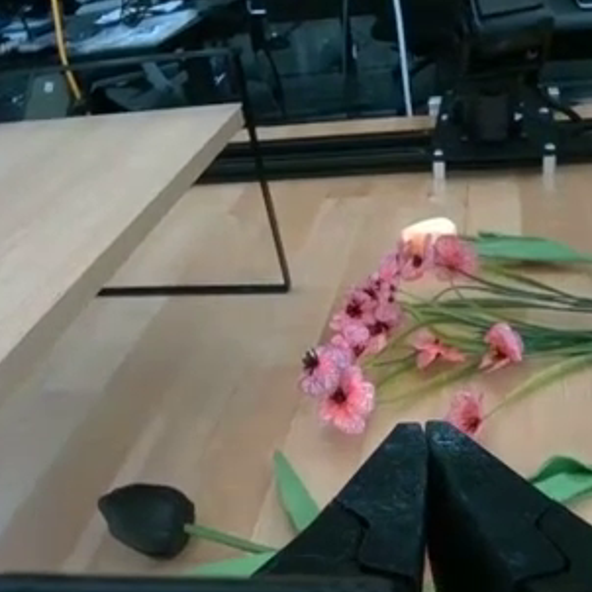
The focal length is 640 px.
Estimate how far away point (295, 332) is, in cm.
45.4
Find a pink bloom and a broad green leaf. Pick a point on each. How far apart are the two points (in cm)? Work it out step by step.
Pink bloom: pixel (345, 406), depth ≈ 34.5 cm
Broad green leaf: pixel (295, 494), depth ≈ 33.0 cm
Gap across the image ≈ 5.2 cm
Depth gap = 34.5 - 33.0 = 1.5 cm
Total distance = √(gap across the image² + depth gap²) = √(5.2² + 1.5²) = 5.4 cm
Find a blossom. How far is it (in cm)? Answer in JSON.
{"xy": [434, 349], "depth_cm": 38.6}
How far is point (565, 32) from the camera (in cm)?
83.2
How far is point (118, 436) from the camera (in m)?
0.390
